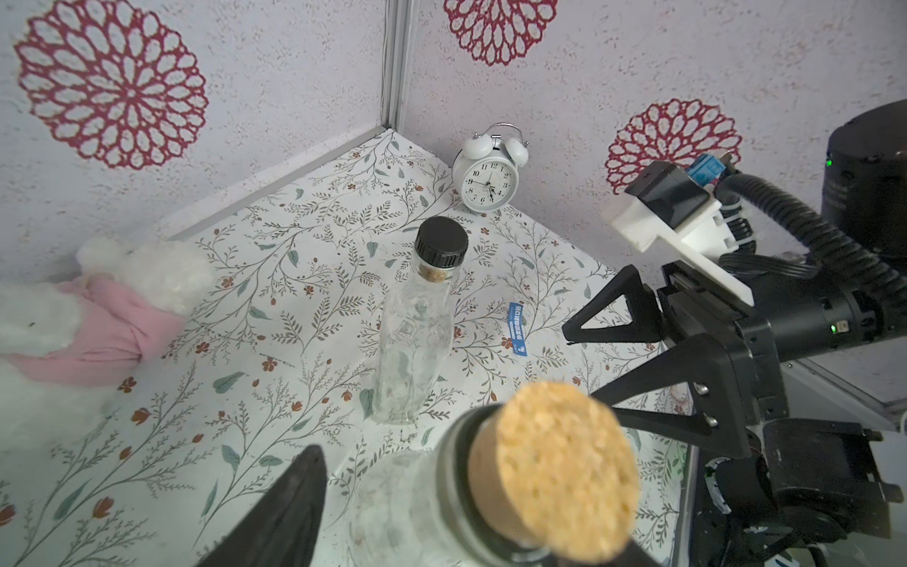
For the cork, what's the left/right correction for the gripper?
0.020 meters right.
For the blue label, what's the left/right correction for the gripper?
0.125 meters right.
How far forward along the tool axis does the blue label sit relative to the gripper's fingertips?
0.321 meters.
